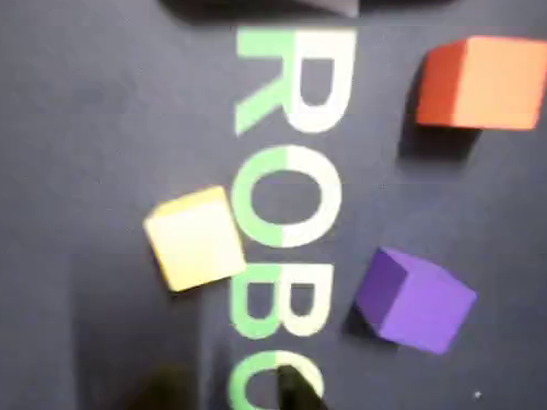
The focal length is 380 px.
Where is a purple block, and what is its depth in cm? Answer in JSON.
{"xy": [416, 305], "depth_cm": 12.9}
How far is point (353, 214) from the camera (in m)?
0.14
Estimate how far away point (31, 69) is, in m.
0.13
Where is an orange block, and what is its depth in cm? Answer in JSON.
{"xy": [484, 82], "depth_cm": 10.9}
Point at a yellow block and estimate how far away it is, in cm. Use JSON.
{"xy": [191, 230], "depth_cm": 12.2}
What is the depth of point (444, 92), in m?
0.12
